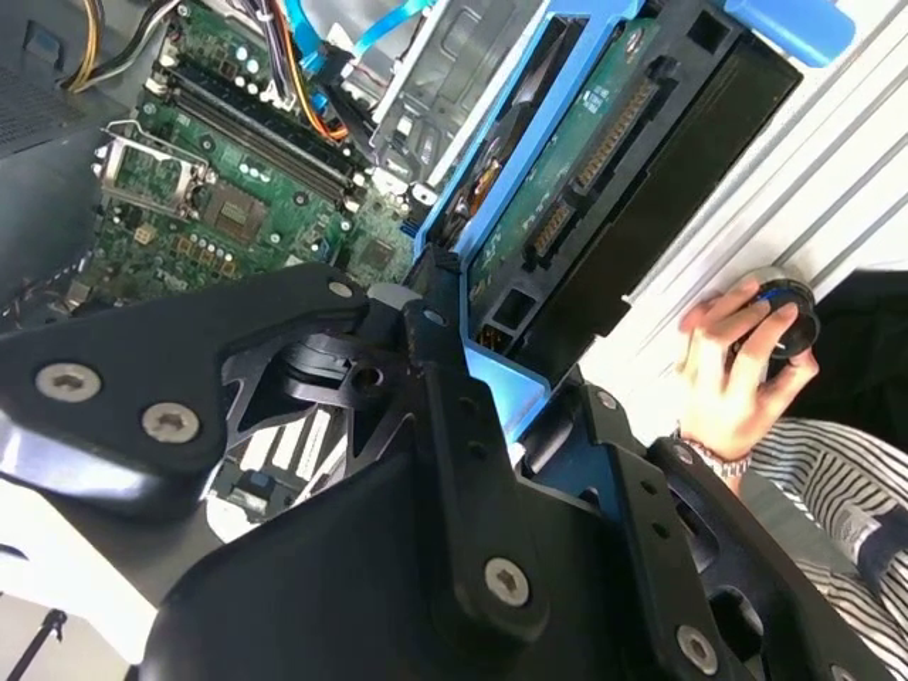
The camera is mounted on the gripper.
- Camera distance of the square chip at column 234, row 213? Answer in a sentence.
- The camera sees the square chip at column 234, row 213 at a depth of 43.1 cm.
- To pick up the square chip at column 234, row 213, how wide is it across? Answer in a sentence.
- A gripper closing on the square chip at column 234, row 213 needs an opening of about 4.1 cm.
